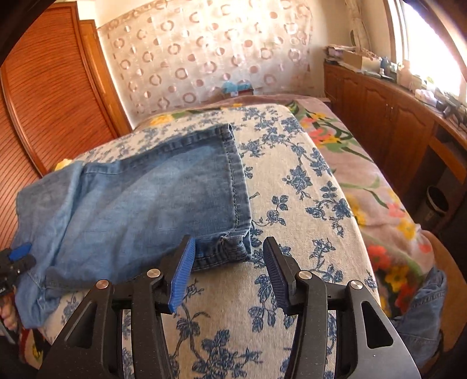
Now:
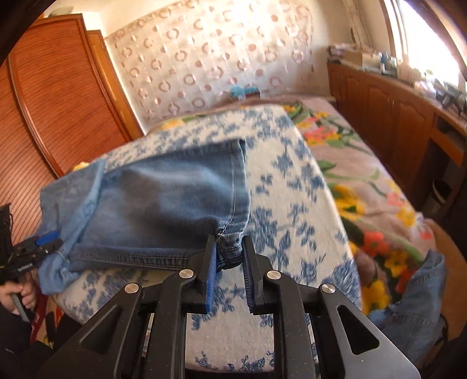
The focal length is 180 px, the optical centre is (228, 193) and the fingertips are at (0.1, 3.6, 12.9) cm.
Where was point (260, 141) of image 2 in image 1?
[267, 146]
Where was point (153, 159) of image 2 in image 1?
[136, 160]
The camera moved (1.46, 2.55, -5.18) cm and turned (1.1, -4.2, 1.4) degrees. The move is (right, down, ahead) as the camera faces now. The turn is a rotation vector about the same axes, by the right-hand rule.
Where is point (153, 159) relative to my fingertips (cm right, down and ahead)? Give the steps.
Same point in image 1: (136, 160)
Lens distortion: too large to triangulate
Estimated depth ≈ 29.8 cm
Right of the camera ≈ -13.4 cm
Down from the camera ≈ -6.1 cm
From the fingertips = (right, down, depth) - fingertips = (-13.4, -6.1, 29.8) - (0.1, 3.6, 12.9) = (-13.5, -9.7, 16.9) cm
Is that point where the fingertips would close? no
